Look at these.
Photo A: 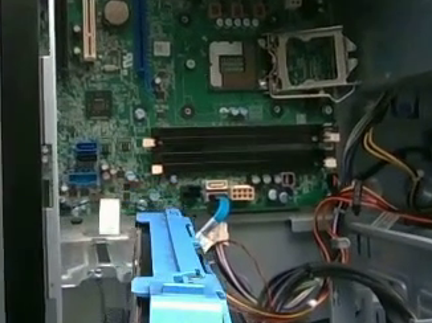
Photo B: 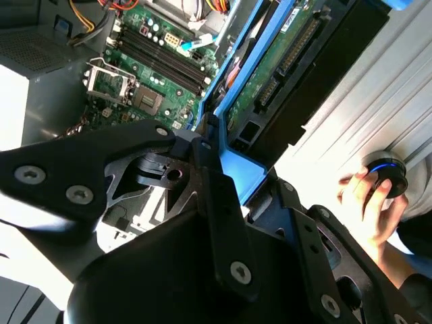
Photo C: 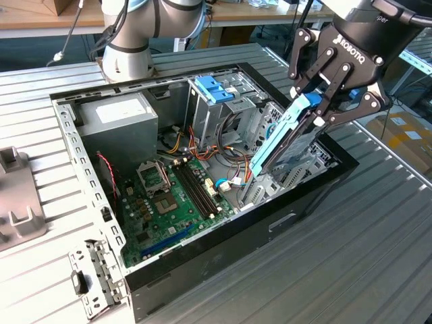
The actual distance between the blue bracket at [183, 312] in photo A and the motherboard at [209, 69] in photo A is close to 32 cm.
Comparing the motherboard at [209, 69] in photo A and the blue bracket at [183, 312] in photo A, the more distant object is the motherboard.
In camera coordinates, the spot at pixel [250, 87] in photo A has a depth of 43 cm.
